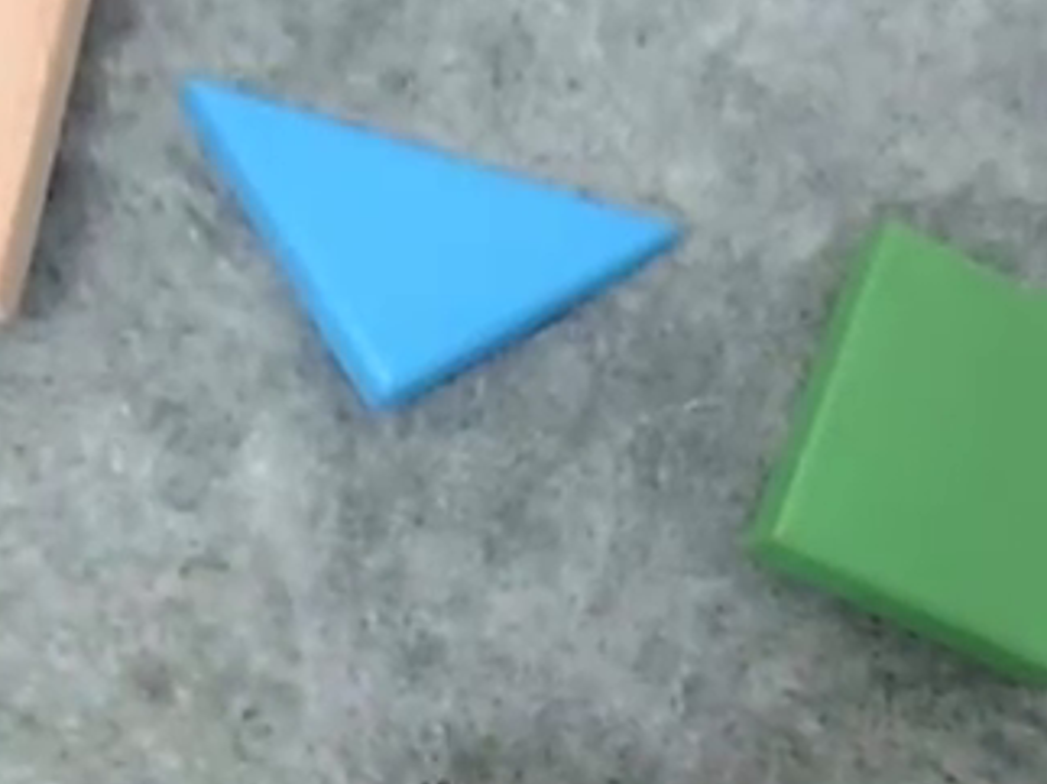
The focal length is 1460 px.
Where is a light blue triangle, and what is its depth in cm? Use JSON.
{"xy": [423, 257], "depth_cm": 13.7}
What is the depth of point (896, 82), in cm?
15.9
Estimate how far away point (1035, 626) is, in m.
0.144
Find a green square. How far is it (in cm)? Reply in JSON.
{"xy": [977, 442], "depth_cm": 14.5}
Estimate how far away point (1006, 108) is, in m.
0.161
